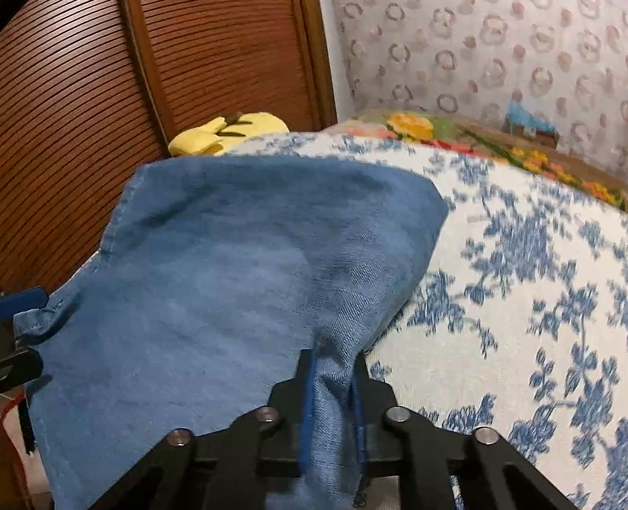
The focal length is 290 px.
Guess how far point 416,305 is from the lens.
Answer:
roughly 0.186 meters
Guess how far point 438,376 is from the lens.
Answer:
roughly 0.148 meters
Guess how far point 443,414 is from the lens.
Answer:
roughly 0.130 meters
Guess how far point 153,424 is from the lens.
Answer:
roughly 0.117 meters
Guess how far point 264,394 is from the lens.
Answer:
roughly 0.128 meters
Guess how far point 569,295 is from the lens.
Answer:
roughly 0.162 meters
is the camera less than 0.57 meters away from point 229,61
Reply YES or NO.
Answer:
NO
